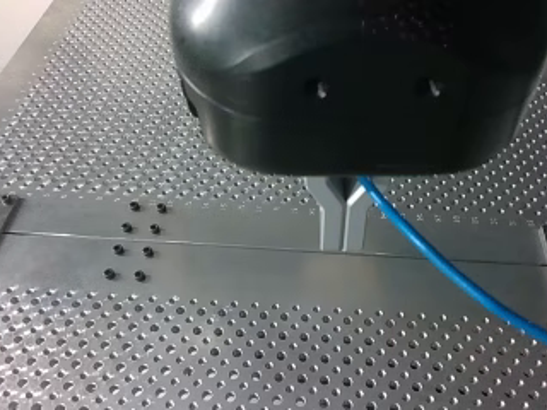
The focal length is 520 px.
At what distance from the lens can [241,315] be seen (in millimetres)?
497

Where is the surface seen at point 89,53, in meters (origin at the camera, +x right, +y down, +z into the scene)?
(-0.269, -0.222, 0.790)

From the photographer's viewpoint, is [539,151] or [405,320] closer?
[405,320]

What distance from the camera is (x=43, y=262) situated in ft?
1.775

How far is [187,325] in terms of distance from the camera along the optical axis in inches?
19.19

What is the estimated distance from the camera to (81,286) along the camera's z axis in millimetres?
521

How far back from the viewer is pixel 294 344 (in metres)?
0.472

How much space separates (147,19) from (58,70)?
0.172 meters

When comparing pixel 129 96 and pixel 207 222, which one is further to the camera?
pixel 129 96

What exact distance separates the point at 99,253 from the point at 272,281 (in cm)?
18.2

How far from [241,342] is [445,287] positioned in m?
0.207

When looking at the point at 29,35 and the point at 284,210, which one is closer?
the point at 284,210

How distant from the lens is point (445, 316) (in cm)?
48.5

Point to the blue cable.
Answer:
[481, 299]

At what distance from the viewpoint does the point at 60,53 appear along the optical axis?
31.12 inches

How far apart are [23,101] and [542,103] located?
0.696 metres

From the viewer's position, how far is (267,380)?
0.449 meters

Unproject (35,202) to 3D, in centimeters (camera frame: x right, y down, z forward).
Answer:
(-26.5, -0.2, 59.6)
